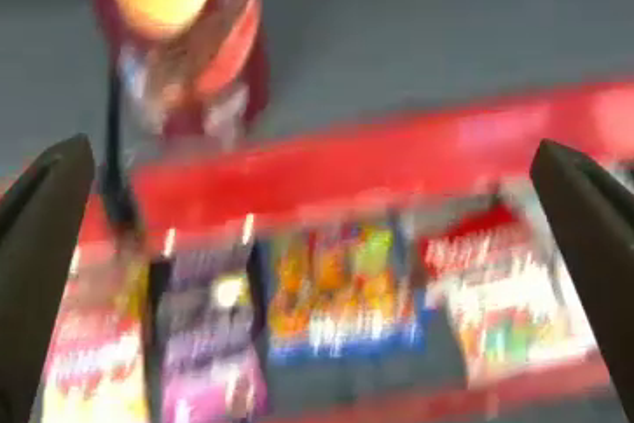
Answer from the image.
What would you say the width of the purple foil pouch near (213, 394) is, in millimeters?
55
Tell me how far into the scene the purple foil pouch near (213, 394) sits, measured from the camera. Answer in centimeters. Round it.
56
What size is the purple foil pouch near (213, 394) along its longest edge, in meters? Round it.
0.10
